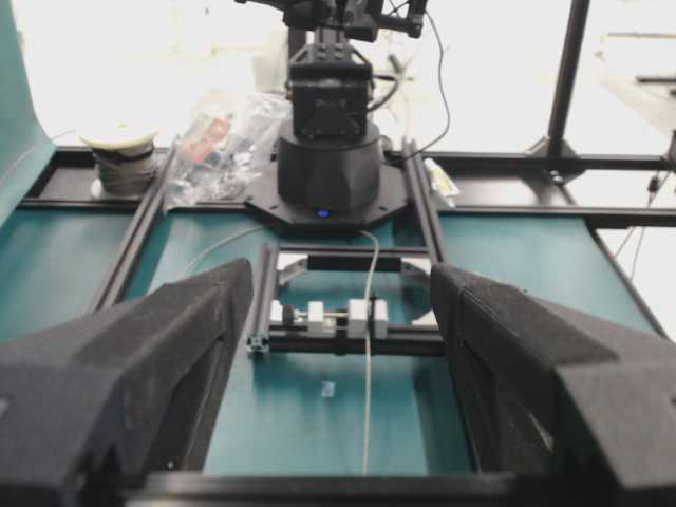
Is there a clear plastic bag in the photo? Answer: Yes, there is.
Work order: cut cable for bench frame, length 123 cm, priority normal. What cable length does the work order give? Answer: The work order gives a cable length of 123 cm.
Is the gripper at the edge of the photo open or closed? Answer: The gripper is open, with a wide gap between its two dark jaws.
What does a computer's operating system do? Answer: An operating system manages the computer's hardware and lets other programs run on it.
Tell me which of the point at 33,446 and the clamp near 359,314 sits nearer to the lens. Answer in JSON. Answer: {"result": "point at 33,446"}
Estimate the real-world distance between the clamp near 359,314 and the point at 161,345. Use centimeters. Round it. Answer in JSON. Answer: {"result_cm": 44}
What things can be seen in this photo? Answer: The photo shows two dark gripper jaws, a black robot base, a spool, a clear plastic bag, a black metal frame, some white fittings, wires and a teal surface.
